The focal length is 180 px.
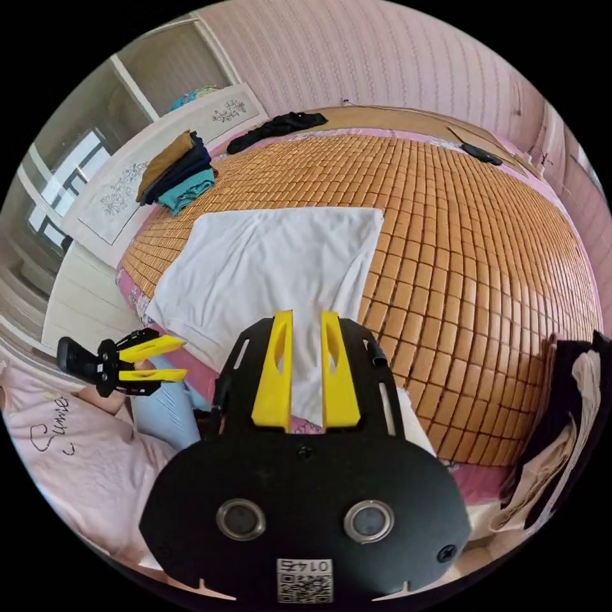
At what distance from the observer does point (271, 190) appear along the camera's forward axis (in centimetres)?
38.0

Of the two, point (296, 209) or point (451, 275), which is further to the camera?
point (296, 209)

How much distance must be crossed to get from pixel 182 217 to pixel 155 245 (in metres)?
0.144

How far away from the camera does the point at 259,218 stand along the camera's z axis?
314 mm

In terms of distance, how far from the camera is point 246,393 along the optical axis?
6.5 cm

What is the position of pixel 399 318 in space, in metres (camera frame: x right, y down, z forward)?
(0.106, 0.008, 0.190)

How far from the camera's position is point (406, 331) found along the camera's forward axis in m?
0.182

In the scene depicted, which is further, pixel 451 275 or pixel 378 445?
pixel 451 275

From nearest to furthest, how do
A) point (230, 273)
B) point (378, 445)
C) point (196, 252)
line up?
point (378, 445) < point (230, 273) < point (196, 252)

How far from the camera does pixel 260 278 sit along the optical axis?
0.842ft

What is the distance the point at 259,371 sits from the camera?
0.074 meters

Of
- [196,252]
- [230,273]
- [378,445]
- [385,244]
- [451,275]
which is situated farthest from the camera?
[196,252]

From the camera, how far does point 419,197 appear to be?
255 mm

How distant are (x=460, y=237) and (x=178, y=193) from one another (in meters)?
0.812

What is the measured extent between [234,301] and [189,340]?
10.7cm

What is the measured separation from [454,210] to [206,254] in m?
0.489

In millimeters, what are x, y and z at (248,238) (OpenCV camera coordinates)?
(-108, -133, 300)

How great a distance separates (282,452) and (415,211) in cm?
35.2

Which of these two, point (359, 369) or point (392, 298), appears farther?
point (392, 298)

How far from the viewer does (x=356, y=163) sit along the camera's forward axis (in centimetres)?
34.1

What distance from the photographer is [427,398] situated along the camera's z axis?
0.149 m

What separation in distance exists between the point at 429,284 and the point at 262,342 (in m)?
0.211

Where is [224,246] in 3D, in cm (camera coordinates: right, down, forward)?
(-16.4, -12.8, 31.8)
